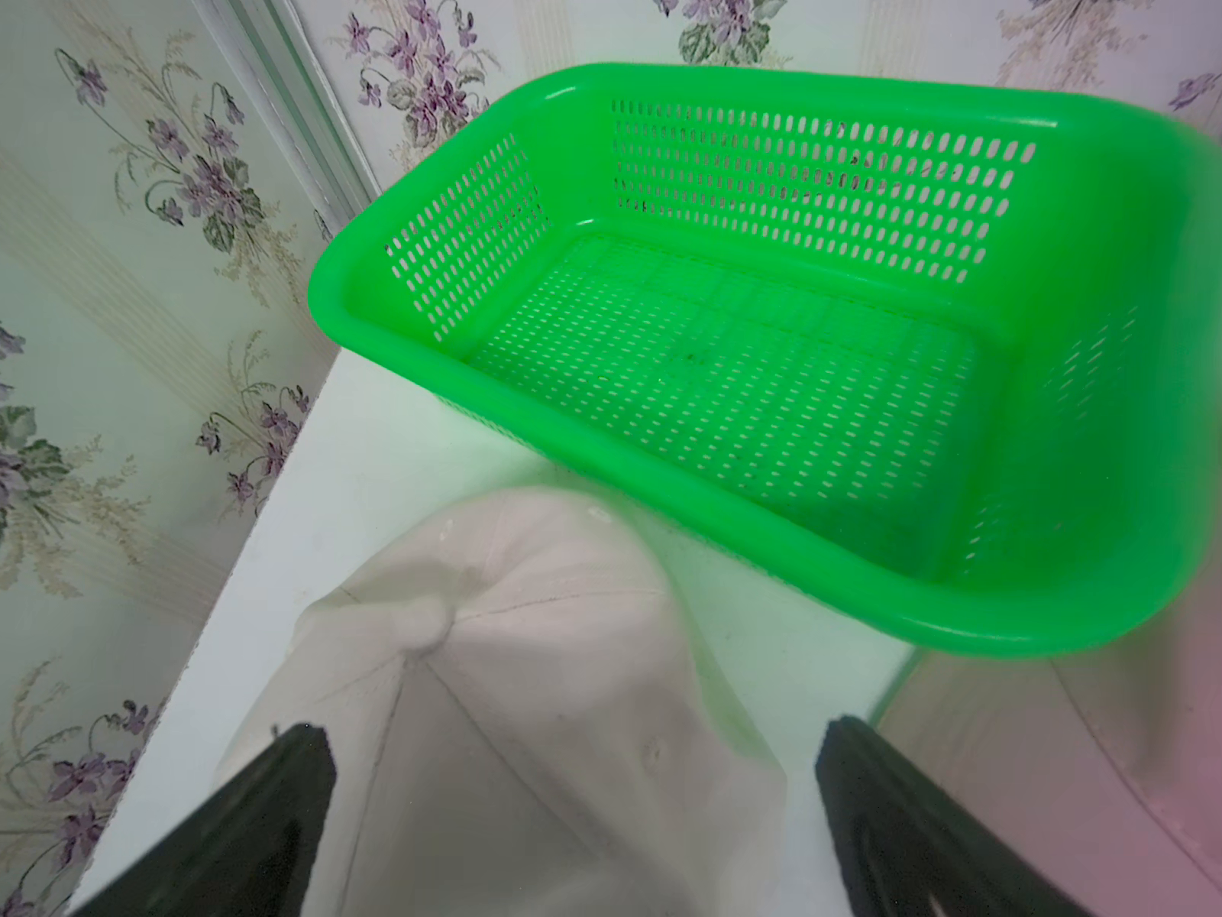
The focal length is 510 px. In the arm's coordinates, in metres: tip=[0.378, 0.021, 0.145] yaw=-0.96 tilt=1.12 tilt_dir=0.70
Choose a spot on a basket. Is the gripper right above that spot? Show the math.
Basket: pixel (848, 310)
Going straight down, the gripper lands at: (644, 809)
Error right in the picture: about 0.146 m
Error up in the picture: about 0.236 m
Picture right, in the arm's axes = (cos(yaw), sin(yaw)) = (cos(-0.96), sin(-0.96)) = (0.574, -0.819)
Picture up, in the arm's axes = (-sin(yaw), cos(yaw)) = (0.819, 0.574)
Move = error right * picture right + error up * picture up = 0.146 * (0.574, -0.819) + 0.236 * (0.819, 0.574) = (0.277, 0.016) m
New position = tip + move = (0.378, 0.021) + (0.277, 0.016) = (0.655, 0.037) m
Distance to move = sqrt(0.277^2 + 0.016^2) = 0.277 m
Lined up (within 0.02 m)? 0.277 >= 0.02, so no
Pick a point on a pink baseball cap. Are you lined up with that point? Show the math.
Pink baseball cap: pixel (1133, 759)
Going straight down, the gripper lands at: (644, 809)
Error right in the picture: about 0.152 m
Error up in the picture: about 0.007 m
Picture right, in the arm's axes = (cos(yaw), sin(yaw)) = (cos(-0.96), sin(-0.96)) = (0.574, -0.819)
Picture up, in the arm's axes = (-sin(yaw), cos(yaw)) = (0.819, 0.574)
Move = error right * picture right + error up * picture up = 0.152 * (0.574, -0.819) + 0.007 * (0.819, 0.574) = (0.093, -0.120) m
New position = tip + move = (0.378, 0.021) + (0.093, -0.120) = (0.471, -0.099) m
Distance to move = sqrt(0.093^2 + (-0.120)^2) = 0.152 m
Lined up (within 0.02 m)? 0.152 >= 0.02, so no
